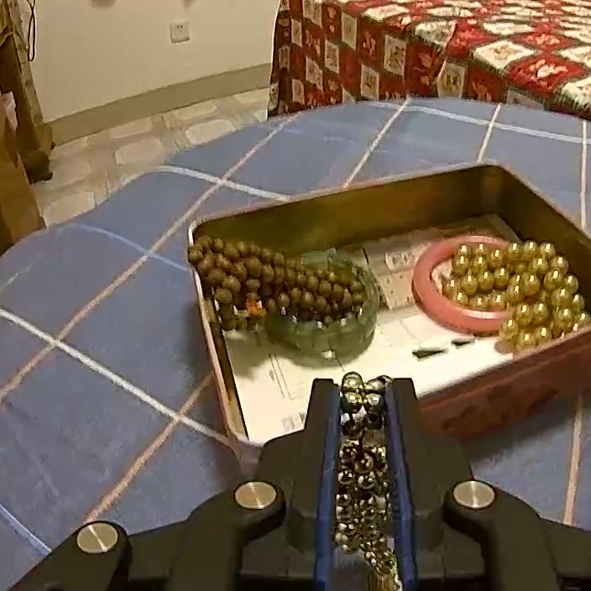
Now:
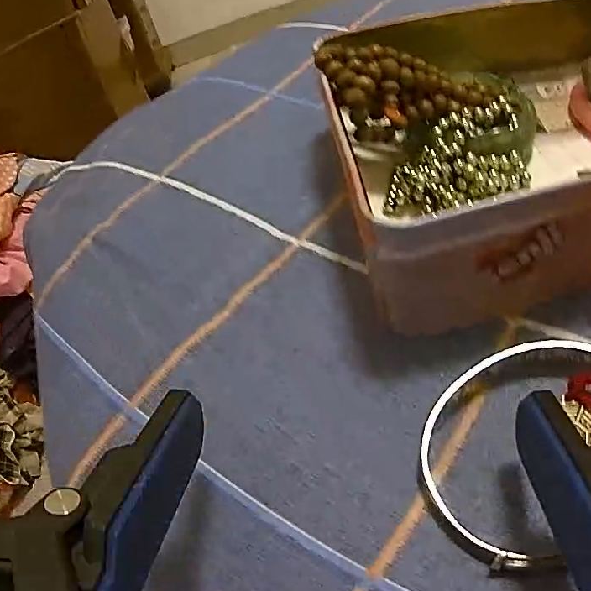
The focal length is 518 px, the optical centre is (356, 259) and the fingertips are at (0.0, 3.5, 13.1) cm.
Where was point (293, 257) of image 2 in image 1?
[174, 432]
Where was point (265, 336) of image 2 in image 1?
[157, 503]
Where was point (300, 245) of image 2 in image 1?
[180, 420]
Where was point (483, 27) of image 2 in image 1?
[337, 203]
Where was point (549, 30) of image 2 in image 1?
[400, 199]
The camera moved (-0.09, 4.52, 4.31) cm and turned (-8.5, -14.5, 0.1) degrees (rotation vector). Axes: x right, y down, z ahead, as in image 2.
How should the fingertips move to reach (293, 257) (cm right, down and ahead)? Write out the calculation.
Same point in image 1: (174, 432)
Lens distortion: too large to triangulate
Depth: about 19.5 cm
Right of the camera = (x - centre x) * depth / focal length = (293 - 356) * 19.5 / 518 = -2.4 cm
Down from the camera = (y - centre y) * depth / focal length = (257 - 259) * 19.5 / 518 = -0.1 cm
From the fingertips = (right, down, depth) - fingertips = (-2.4, -0.1, 19.5) - (0.0, 3.5, 13.1) = (-2.4, -3.6, 6.4) cm
Between the fingers? no
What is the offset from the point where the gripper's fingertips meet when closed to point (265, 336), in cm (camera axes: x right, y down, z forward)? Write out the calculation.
Same point in image 1: (157, 503)
Lens distortion: too large to triangulate
Depth: about 16.7 cm
Right of the camera = (x - centre x) * depth / focal length = (265 - 356) * 16.7 / 518 = -2.9 cm
Down from the camera = (y - centre y) * depth / focal length = (336 - 259) * 16.7 / 518 = 2.5 cm
From the fingertips = (right, down, depth) - fingertips = (-2.9, 2.5, 16.7) - (0.0, 3.5, 13.1) = (-2.9, -1.0, 3.6) cm
Between the fingers? no
